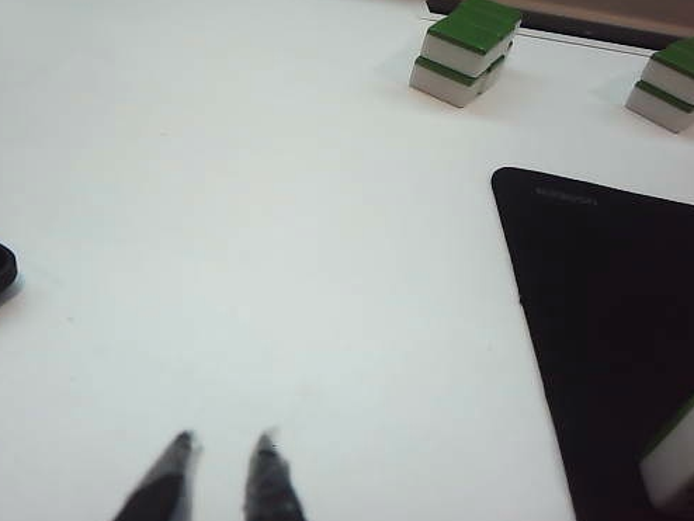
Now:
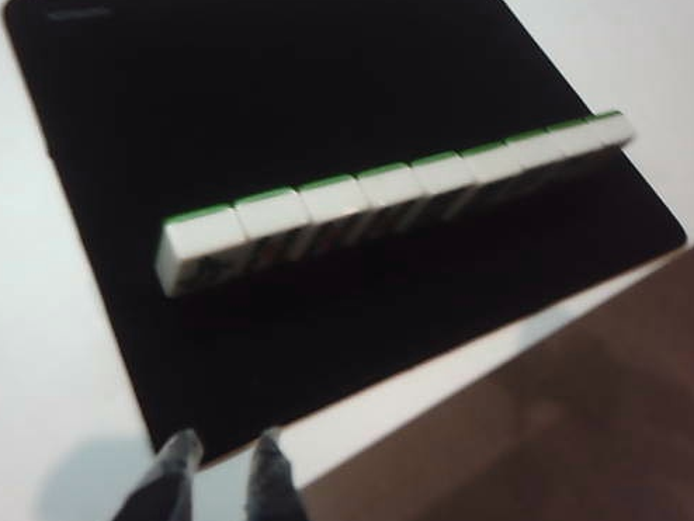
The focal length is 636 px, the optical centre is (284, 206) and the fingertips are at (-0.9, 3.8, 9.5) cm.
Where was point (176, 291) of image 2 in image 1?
[671, 501]
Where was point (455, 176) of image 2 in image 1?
out of view
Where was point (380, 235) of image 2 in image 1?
out of view
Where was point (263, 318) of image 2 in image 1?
out of view
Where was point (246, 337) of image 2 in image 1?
out of view
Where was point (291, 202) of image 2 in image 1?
out of view
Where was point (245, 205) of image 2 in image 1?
out of view
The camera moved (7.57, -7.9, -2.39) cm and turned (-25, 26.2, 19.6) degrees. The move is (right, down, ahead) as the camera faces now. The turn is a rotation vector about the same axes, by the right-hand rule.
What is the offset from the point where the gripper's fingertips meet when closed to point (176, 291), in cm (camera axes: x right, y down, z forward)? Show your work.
Same point in image 1: (671, 501)
Lens distortion: small
Without the rotation = (671, 501) rotated by (25, -26.2, -19.6) degrees = (348, 115)
Shift in y = 115 - 291 = -176 px
Pixels from centre = 115 - 206 = -91 px
Depth = (focal length * move down - pixels from centre * move ahead) / shift = (636 * (-7.9) - (-91) * (-2.39)) / (-176) = (-5024.4 - 217.49) / (-176) = -5241.89 / (-176) = 29.8 cm
Right of the camera = (x - centre x) * depth / focal length = (176 - 284) * 29.8 / 636 = -5.1 cm
Down from the camera = (y - centre y) * depth / focal length = (291 - 206) * 29.8 / 636 = 4.0 cm
Offset = (right, down, depth) - fingertips = (-5.1, 4.0, 29.8) - (-0.9, 3.8, 9.5) = (-4.2, 0.2, 20.3) cm
Is that point where the fingertips would close? no
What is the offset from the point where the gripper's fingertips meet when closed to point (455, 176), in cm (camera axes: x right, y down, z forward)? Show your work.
Same point in image 1: out of view, so can't triangulate
Depth by eye ≈ 33.3 cm
Right of the camera = (x - centre x) * depth / focal length = (455 - 284) * 33.3 / 636 = 9.0 cm
Down from the camera = (y - centre y) * depth / focal length = (176 - 206) * 33.3 / 636 = -1.6 cm
Offset = (right, down, depth) - fingertips = (9.0, -1.6, 33.3) - (-0.9, 3.8, 9.5) = (9.9, -5.4, 23.8) cm
Is that point where the fingertips would close? no
